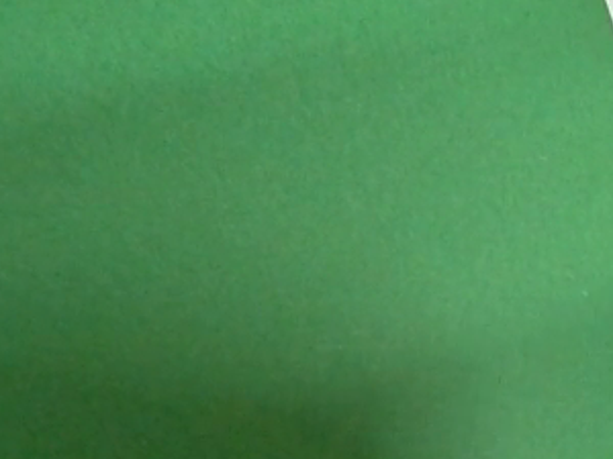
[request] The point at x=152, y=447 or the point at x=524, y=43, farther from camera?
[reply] the point at x=524, y=43
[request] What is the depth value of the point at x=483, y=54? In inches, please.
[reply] ~4.0 inches
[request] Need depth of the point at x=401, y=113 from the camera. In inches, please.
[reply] ~3.8 inches
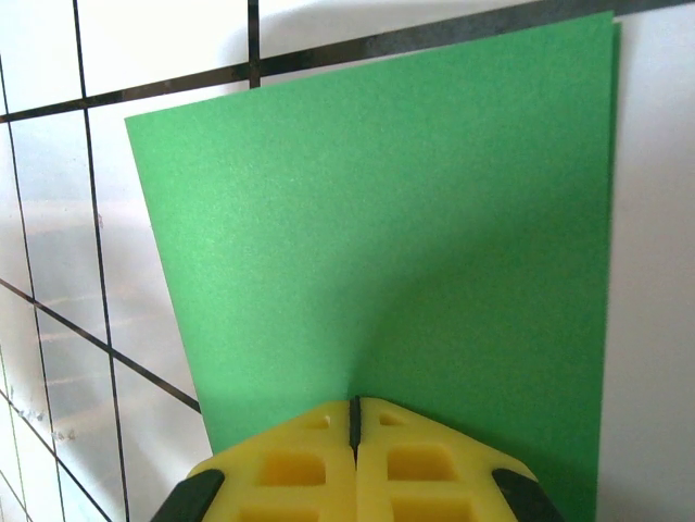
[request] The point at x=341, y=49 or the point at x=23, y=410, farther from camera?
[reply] the point at x=23, y=410
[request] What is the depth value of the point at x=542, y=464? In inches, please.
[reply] ~2.8 inches
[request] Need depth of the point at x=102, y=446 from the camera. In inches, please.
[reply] ~8.1 inches
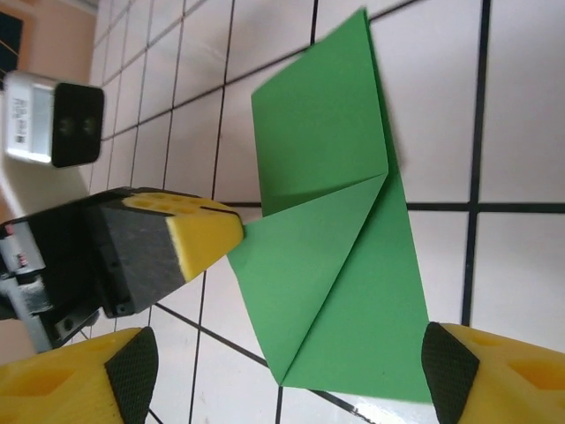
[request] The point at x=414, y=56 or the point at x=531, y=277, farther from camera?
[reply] the point at x=414, y=56
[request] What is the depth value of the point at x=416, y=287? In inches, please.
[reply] ~6.0 inches
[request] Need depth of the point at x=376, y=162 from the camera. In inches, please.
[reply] ~6.8 inches
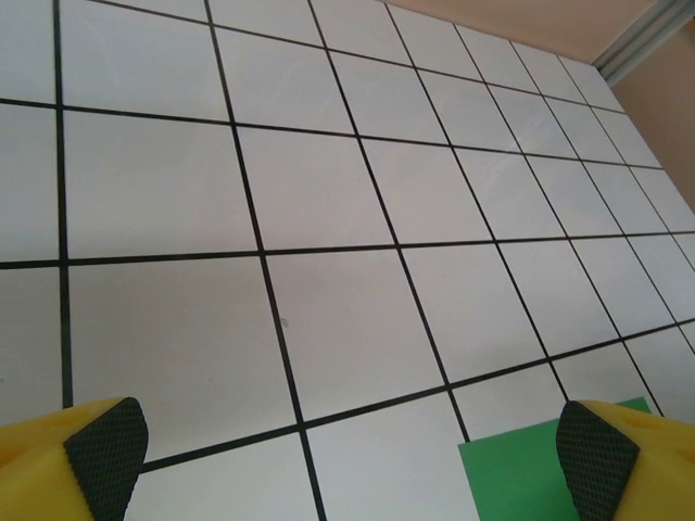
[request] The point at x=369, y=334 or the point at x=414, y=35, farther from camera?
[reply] the point at x=414, y=35
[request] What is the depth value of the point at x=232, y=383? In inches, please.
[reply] ~8.4 inches
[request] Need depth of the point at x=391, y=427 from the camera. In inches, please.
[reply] ~9.4 inches
